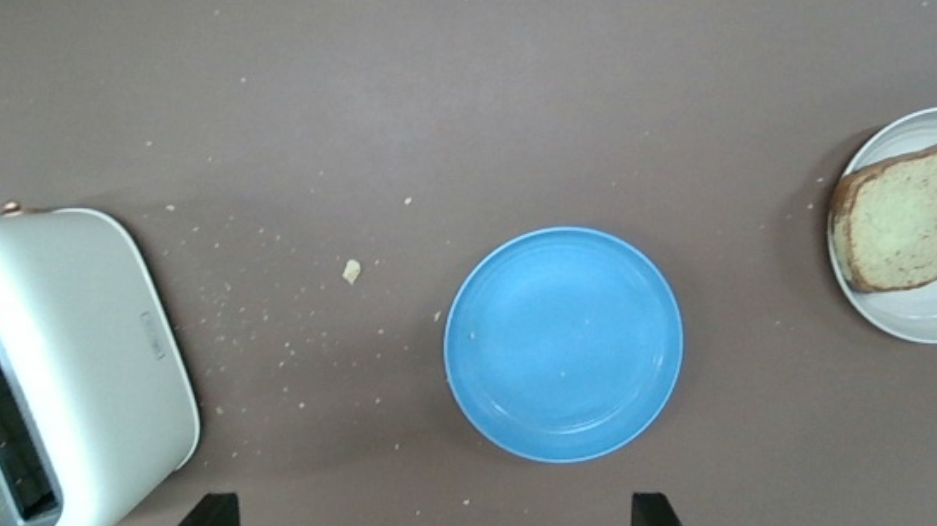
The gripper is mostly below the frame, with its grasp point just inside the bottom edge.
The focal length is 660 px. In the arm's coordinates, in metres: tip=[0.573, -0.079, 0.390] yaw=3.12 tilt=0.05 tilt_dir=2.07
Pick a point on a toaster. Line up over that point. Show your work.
Toaster: pixel (55, 361)
Going straight down, the gripper lands at: (457, 270)
Offset right in the picture ≈ -0.243 m
Offset up in the picture ≈ -0.026 m
Picture right, in the arm's axes = (cos(yaw), sin(yaw)) = (cos(3.12), sin(3.12)) = (-1.000, 0.022)
Picture up, in the arm's axes = (-sin(yaw), cos(yaw)) = (-0.022, -1.000)
Move = offset right · picture right + offset up · picture up = -0.243 · (-1.000, 0.022) + (-0.026) · (-0.022, -1.000) = (0.244, 0.021) m
Goal = tip + move = (0.573, -0.079) + (0.244, 0.021) = (0.817, -0.058) m
Distance to move = √(0.244² + 0.021²) = 0.245 m
Lined up before the move (within 0.02 m)? 0.245 ≥ 0.02, so no
